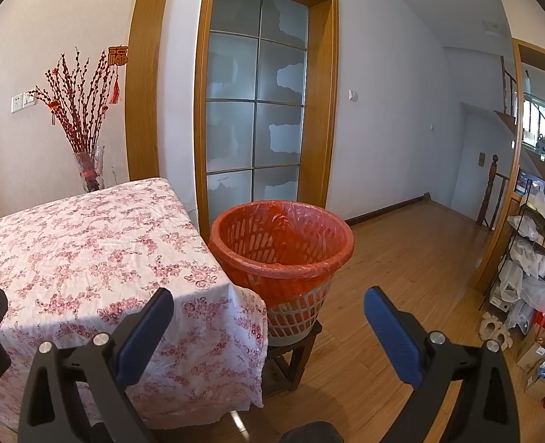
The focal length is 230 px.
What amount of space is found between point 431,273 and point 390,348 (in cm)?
197.9

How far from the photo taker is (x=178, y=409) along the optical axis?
350 millimetres

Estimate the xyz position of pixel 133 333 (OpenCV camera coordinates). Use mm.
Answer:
(-54, 43, 70)

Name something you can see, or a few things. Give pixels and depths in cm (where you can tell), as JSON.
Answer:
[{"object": "small wooden stool", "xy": [290, 361]}, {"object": "trash basket", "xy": [281, 244], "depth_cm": 61.7}]

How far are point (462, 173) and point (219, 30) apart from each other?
491.3cm

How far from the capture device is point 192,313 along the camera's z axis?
27.6 centimetres

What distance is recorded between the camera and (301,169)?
1967 mm

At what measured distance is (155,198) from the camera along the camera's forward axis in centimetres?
56.5

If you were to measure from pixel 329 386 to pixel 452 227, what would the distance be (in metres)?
2.838

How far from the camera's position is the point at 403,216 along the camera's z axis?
2.633 metres

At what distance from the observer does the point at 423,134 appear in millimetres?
2564

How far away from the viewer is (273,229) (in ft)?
1.977

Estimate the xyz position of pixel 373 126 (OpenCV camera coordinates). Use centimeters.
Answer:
(95.4, -90.4, 191.6)

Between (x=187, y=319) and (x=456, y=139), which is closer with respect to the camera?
(x=187, y=319)

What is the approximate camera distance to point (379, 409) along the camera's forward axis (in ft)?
2.132

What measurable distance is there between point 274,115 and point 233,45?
639 mm

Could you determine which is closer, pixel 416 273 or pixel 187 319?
pixel 187 319

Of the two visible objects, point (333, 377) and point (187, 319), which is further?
point (333, 377)
